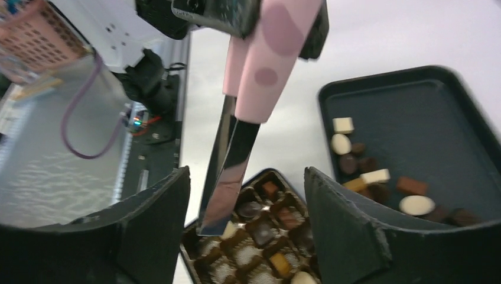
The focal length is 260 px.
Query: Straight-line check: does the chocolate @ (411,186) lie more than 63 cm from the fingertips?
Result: No.
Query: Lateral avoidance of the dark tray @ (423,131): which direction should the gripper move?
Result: Left.
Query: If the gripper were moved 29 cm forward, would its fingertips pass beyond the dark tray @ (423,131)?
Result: Yes.
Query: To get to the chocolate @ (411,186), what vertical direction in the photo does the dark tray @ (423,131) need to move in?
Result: Down.
